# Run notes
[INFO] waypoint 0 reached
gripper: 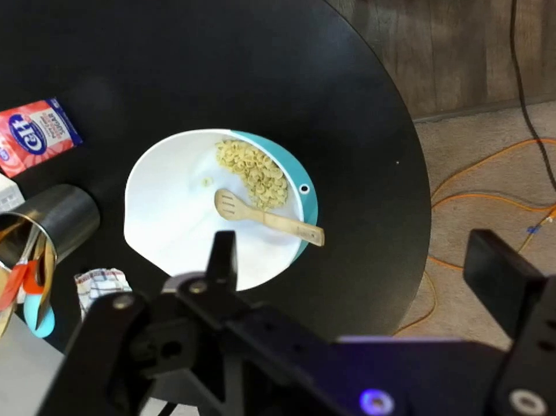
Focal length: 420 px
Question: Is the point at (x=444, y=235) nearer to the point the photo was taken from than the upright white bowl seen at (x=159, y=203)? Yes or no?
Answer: No.

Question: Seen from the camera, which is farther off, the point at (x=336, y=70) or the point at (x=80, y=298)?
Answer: The point at (x=80, y=298).

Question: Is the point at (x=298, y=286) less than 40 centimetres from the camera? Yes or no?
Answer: No.

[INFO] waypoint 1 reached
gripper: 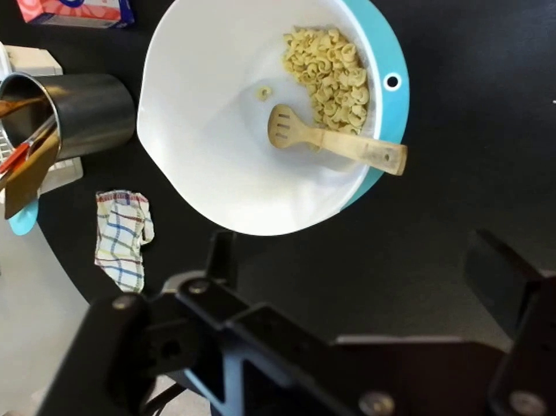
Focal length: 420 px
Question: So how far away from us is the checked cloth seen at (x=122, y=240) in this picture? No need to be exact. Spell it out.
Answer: Eighty-three centimetres.

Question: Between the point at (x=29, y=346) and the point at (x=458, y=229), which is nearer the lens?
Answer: The point at (x=458, y=229).

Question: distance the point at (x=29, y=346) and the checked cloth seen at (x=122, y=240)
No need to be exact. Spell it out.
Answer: Forty-nine centimetres.

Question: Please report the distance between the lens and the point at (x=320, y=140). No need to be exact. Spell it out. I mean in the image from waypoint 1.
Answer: Forty-eight centimetres.

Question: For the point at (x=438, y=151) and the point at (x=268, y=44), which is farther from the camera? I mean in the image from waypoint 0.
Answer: The point at (x=438, y=151).

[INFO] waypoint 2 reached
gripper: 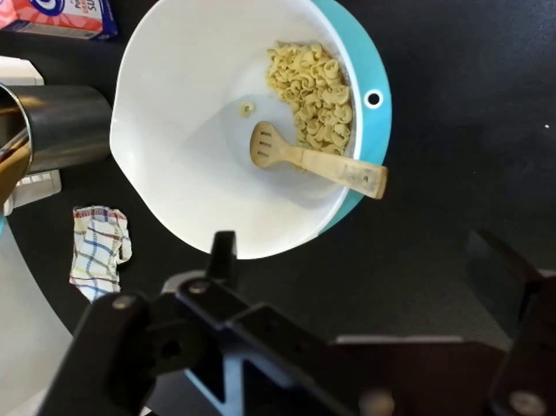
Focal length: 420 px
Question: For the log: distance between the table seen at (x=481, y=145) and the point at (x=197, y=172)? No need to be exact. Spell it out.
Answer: Thirty-four centimetres.

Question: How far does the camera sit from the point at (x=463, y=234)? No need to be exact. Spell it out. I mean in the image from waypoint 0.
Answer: One hundred sixty-two centimetres.

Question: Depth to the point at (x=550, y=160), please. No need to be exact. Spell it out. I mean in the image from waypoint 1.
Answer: Forty-eight centimetres.

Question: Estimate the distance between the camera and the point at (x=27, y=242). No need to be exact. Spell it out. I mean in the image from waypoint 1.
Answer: One hundred three centimetres.

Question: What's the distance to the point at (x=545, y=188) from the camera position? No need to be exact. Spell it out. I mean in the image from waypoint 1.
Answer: Forty-nine centimetres.

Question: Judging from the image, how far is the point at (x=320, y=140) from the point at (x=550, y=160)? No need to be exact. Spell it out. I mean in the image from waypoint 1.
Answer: Twenty-six centimetres.

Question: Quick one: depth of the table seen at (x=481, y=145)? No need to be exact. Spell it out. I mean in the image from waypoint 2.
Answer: Forty-seven centimetres.

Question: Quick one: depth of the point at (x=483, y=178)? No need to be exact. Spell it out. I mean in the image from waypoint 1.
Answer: Fifty-one centimetres.

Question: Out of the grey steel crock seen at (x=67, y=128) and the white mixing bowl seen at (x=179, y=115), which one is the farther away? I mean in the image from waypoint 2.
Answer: The grey steel crock.

